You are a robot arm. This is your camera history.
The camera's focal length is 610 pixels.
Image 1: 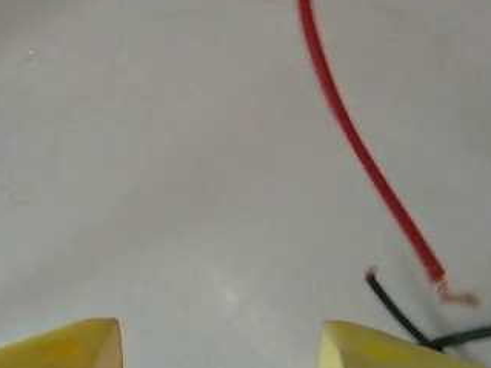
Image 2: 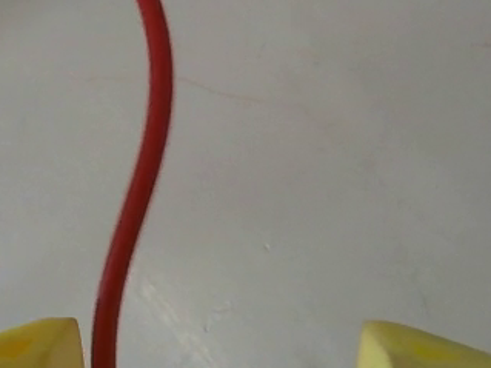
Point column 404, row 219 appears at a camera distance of 190 millimeters.
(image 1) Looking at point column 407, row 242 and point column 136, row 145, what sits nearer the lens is point column 407, row 242.
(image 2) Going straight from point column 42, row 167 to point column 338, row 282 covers 127 millimeters.
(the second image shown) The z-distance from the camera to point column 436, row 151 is 187 millimeters.
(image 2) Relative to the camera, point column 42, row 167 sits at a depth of 243 millimeters.
